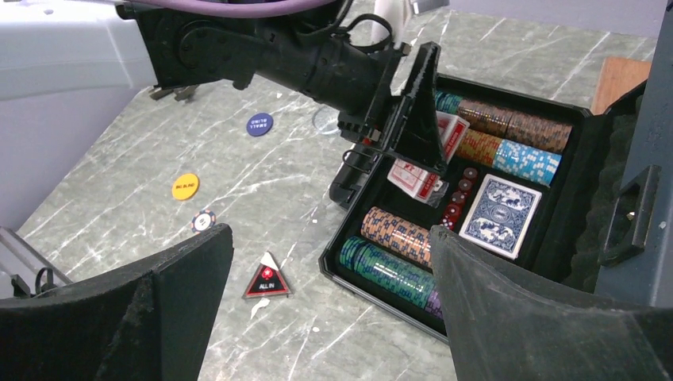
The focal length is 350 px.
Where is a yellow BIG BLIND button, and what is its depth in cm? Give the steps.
Pixel: (186, 186)
Edge pixels: (174, 198), (196, 176)
Size in pixels = √((196 − 174)² + (198 − 176)²) = 31 px
True size ≈ 4.9 cm
Depth = focal length × true size / size in pixels = 350 × 4.9 / 31 = 55.3 cm
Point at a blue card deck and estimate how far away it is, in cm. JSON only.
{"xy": [498, 217], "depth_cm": 40.1}
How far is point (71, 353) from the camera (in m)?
0.06
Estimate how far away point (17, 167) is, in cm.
61.2
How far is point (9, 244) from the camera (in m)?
0.60
